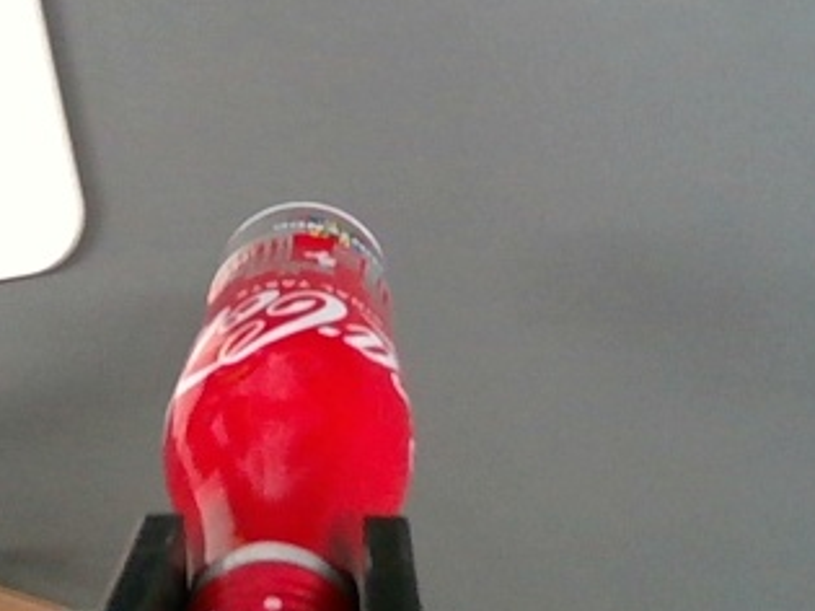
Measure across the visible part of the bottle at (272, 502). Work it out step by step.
Actual size ~ 4.2 cm
Endpoints: (174, 502), (402, 502)
Size in the image = 402 - 174 = 228 px
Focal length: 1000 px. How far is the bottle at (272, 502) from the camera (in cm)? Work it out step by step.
Depth = focal length * actual size / size in the image = 1000 * 4.2 / 228 = 18.4 cm
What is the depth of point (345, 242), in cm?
25.5
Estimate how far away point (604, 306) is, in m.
0.538
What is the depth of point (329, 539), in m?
0.163
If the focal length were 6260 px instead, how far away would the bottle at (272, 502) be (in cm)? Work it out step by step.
Depth = focal length * actual size / size in the image = 6260 * 4.2 / 228 = 115.3 cm
